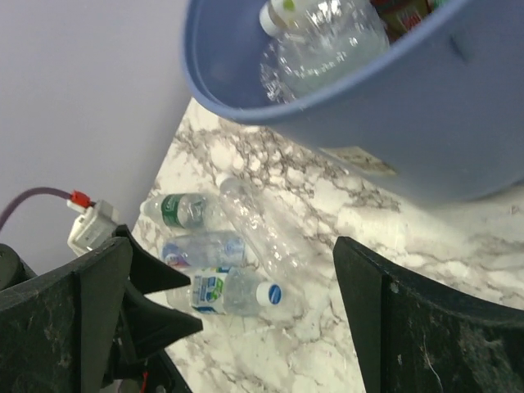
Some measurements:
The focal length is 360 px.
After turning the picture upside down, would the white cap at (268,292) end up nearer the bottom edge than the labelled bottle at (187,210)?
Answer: No
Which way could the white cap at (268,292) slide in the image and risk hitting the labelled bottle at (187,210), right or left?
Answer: Left
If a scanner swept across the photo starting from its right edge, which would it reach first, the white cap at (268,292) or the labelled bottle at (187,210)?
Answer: The white cap
